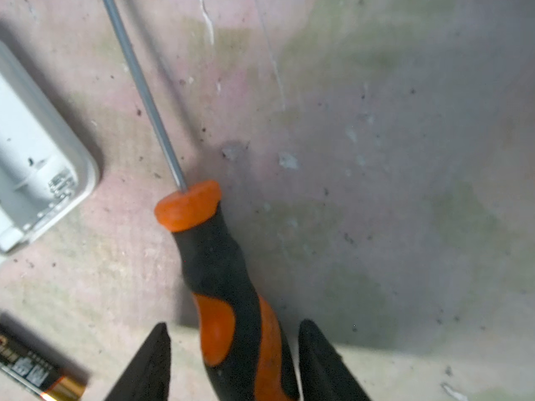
(1) Looking from the camera, on which side of the shaft would you find the battery seen at (3, 350), left or right?
Solution: Left.
(2) Drag the shaft horizontally toward the nearest side edge of the frame. Which of its sides is at the front, right or left?
Solution: Left.
(3) Scanning sideways across the image, starting from which edge, right or left, would the battery seen at (3, 350) turn up later?
Solution: Right.
